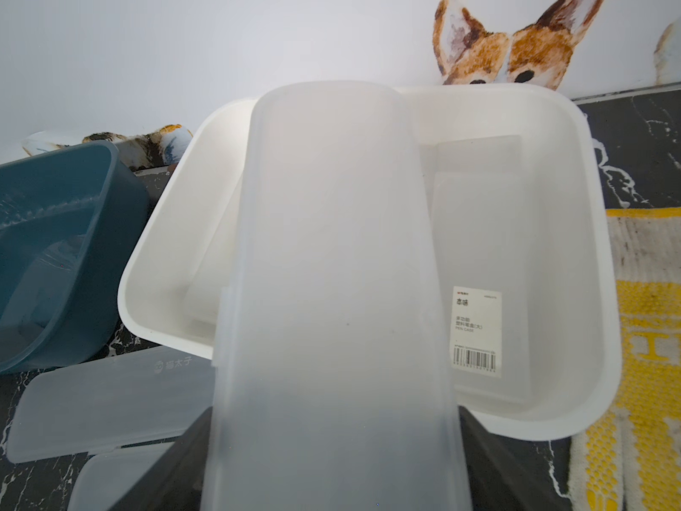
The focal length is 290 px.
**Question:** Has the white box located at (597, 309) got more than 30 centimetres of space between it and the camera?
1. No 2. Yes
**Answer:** 1. No

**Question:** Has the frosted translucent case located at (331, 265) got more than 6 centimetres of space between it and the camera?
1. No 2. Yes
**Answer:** 2. Yes

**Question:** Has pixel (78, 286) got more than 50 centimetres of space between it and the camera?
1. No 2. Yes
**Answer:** 1. No

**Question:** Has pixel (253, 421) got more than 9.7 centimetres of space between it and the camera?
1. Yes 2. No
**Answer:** 2. No

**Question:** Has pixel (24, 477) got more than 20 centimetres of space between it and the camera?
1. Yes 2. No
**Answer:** 1. Yes

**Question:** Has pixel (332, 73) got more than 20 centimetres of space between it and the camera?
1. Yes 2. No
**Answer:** 1. Yes

